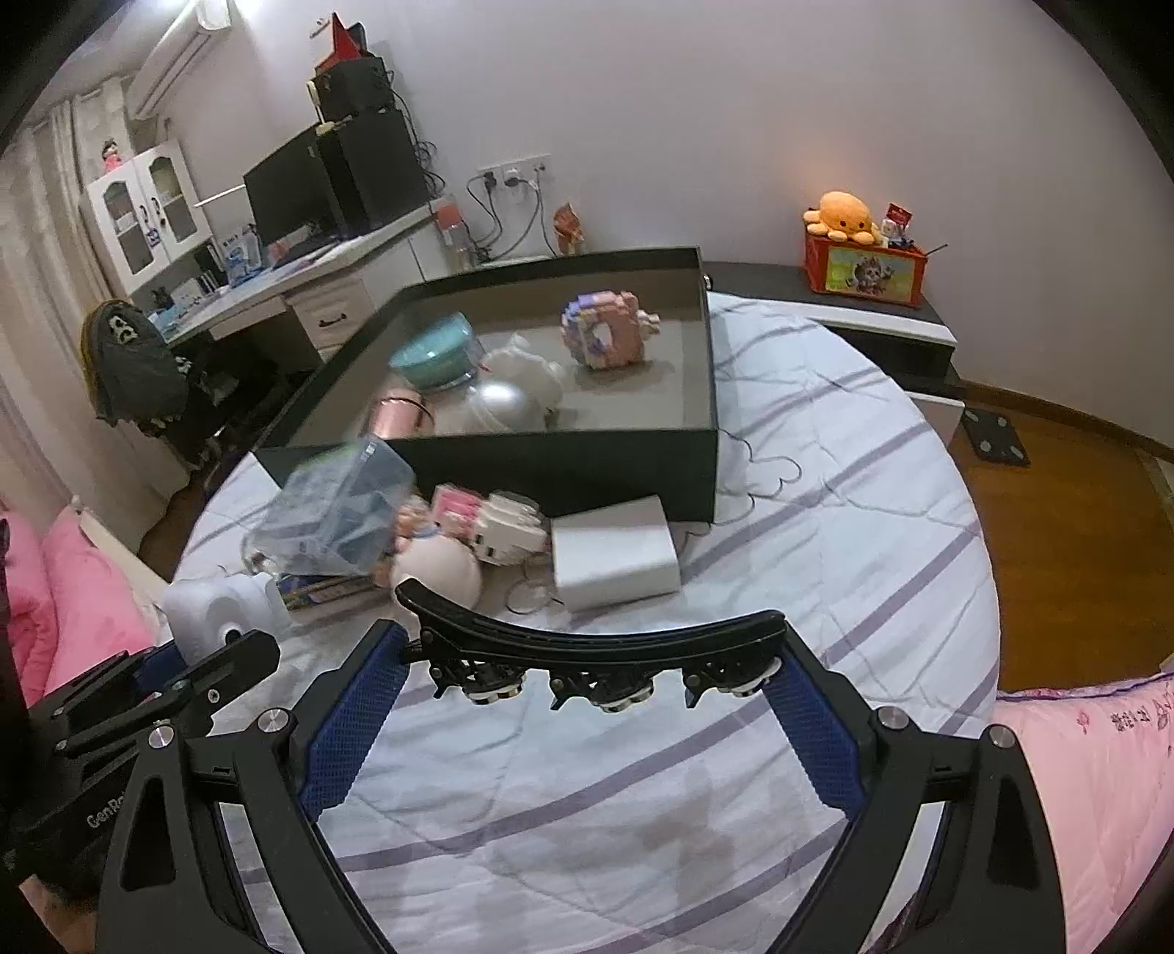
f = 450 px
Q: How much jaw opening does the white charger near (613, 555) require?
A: The white charger near (613, 555): about 4.9 cm.
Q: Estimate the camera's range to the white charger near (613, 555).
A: Around 18.0 cm.
